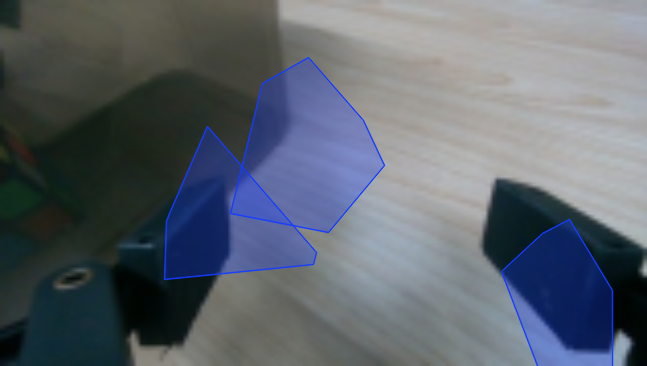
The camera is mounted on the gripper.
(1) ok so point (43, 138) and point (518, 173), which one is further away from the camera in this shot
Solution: point (518, 173)
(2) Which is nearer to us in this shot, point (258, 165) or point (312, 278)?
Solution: point (312, 278)
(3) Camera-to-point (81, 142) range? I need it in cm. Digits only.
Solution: 9.5
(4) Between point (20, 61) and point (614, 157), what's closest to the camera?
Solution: point (20, 61)
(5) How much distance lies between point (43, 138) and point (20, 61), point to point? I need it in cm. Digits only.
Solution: 2.0
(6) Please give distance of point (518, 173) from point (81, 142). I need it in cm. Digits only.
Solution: 17.1
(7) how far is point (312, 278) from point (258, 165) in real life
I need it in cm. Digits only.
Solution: 6.8
